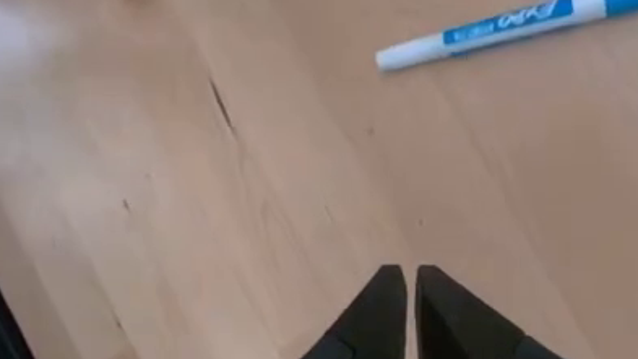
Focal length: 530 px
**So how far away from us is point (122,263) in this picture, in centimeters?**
31.7 centimeters

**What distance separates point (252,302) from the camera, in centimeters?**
27.7 centimeters

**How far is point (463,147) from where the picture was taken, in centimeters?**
21.9 centimeters

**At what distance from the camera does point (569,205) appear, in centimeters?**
20.1 centimeters

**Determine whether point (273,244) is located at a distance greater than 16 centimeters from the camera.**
Yes

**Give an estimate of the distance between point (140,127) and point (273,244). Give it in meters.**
0.101 meters

